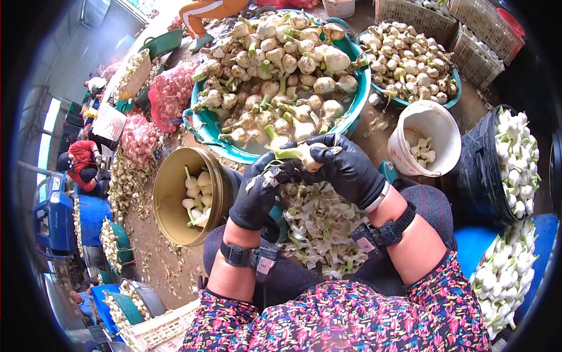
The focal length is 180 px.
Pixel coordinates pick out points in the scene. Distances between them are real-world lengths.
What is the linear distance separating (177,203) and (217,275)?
0.460 metres

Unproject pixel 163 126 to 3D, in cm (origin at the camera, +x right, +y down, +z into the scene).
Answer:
(-83.0, -31.9, 93.3)

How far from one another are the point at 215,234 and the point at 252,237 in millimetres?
124

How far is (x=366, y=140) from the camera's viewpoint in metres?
0.729

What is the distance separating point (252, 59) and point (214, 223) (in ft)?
1.526

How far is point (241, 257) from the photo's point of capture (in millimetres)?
262

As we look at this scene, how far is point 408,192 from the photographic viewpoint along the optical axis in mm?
309

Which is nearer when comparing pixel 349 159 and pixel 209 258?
pixel 349 159

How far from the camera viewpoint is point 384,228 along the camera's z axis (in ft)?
0.751

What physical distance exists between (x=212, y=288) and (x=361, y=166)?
1.025ft

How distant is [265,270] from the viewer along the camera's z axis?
26.7cm

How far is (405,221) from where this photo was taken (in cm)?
21.4

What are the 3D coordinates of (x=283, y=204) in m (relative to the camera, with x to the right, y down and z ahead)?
(-0.031, 0.123, 0.751)

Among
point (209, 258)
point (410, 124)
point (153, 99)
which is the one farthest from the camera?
point (153, 99)

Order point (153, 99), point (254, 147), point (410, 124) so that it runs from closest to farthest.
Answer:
point (254, 147) < point (410, 124) < point (153, 99)

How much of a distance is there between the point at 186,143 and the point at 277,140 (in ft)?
2.634

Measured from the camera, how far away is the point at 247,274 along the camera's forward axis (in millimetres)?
268

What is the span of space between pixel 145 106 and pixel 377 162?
1.860 meters

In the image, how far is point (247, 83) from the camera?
52.6cm

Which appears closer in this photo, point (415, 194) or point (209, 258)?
point (415, 194)

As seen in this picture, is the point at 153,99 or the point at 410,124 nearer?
the point at 410,124

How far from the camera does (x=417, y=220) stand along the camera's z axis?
213 mm

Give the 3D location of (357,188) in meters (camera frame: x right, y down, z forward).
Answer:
(0.094, 0.019, 0.243)
